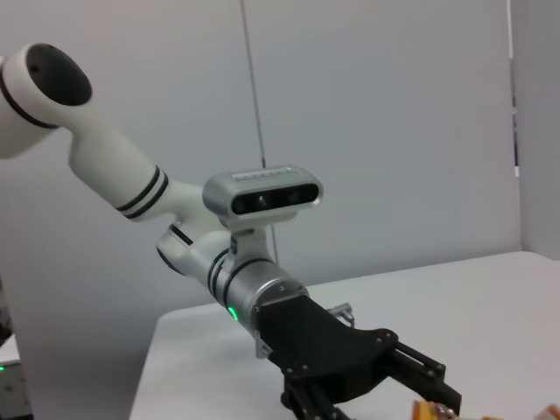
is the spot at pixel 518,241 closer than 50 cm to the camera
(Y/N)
N

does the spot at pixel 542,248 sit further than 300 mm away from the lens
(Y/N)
Y

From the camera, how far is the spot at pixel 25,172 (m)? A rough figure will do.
0.76 m

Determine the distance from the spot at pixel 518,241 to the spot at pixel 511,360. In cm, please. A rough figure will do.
41 cm

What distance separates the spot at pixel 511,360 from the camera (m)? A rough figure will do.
0.54 m

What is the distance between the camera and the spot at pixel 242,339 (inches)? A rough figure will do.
27 in

